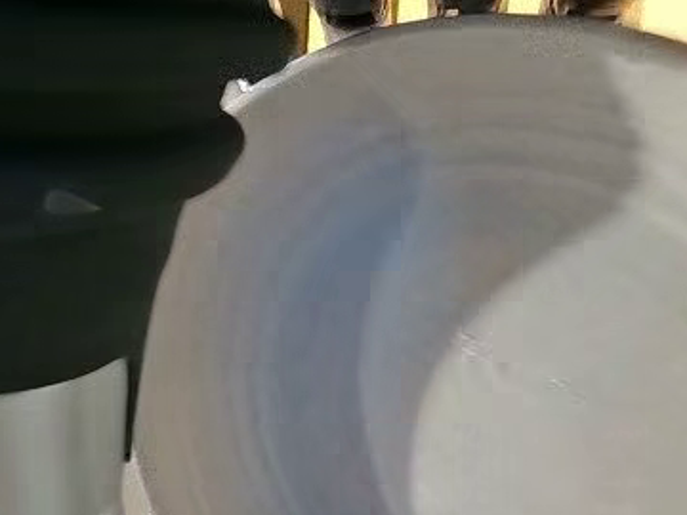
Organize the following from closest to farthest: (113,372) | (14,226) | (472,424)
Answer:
(14,226), (113,372), (472,424)

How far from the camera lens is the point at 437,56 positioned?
0.088 meters

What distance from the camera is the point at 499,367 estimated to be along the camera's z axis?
126 mm

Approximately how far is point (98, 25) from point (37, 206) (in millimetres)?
16

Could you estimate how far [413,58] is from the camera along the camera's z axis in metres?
0.089

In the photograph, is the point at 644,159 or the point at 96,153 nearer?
the point at 96,153

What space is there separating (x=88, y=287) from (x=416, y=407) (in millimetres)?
87

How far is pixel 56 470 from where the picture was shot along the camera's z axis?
7.7 centimetres

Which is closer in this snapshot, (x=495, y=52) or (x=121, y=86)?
(x=121, y=86)

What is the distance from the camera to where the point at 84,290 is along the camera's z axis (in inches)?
2.58

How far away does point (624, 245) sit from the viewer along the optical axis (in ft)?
0.318

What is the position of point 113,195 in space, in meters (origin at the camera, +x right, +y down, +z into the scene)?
(-0.022, -0.006, 0.060)

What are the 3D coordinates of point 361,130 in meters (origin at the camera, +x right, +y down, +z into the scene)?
(0.003, -0.021, 0.101)

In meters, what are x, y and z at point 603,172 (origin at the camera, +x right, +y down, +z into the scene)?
(0.039, -0.013, 0.090)

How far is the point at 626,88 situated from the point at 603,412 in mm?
67

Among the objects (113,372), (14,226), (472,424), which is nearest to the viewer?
(14,226)

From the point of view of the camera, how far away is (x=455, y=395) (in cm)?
13.2

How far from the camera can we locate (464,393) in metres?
0.131

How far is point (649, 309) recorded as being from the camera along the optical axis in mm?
101

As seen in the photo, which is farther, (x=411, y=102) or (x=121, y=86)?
(x=411, y=102)
